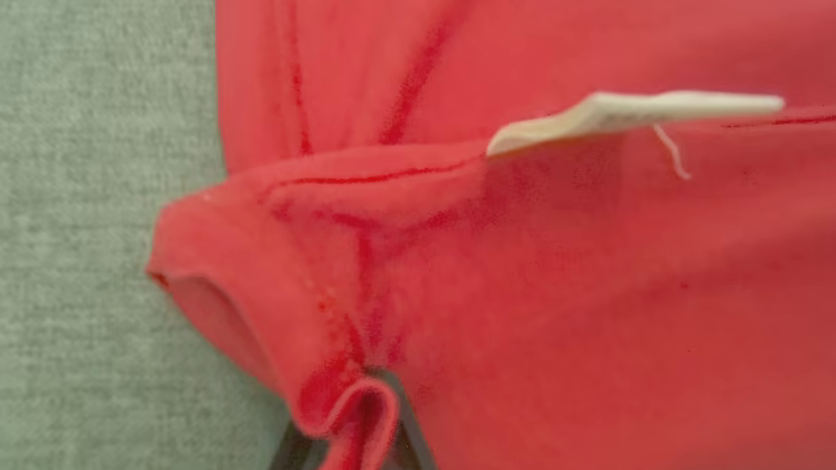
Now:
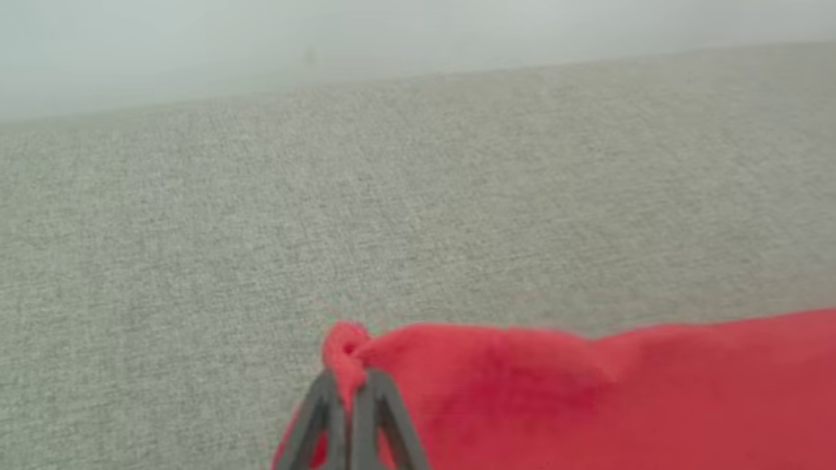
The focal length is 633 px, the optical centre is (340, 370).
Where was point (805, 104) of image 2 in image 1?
out of view
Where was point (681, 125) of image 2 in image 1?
out of view
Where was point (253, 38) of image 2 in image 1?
out of view
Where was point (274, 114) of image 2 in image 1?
out of view
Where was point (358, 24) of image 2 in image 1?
out of view
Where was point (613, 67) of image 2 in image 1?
out of view
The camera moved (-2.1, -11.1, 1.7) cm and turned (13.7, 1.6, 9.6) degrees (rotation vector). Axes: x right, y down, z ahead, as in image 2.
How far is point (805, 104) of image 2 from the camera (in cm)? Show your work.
Match in image 1: out of view, so can't triangulate
Depth by eye ≈ 25.6 cm
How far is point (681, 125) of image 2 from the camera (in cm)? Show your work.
Match in image 1: out of view, so can't triangulate
Depth by eye ≈ 24.0 cm
